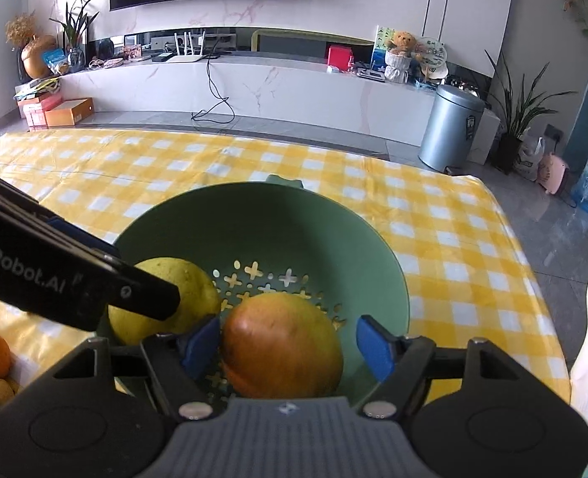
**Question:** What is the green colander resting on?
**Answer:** A yellow and white checked tablecloth

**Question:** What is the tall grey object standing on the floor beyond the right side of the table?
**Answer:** It is a grey cylindrical bin with a lid.

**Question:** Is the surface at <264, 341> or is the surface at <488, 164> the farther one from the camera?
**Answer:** surface at <488, 164>

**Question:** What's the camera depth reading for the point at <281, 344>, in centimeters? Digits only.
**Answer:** 12.1

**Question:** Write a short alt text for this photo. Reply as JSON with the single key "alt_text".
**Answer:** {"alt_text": "A black gripper with blue fingertips reaching toward round fruit on a table in a home"}

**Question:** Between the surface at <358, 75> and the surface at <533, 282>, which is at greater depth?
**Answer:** surface at <358, 75>

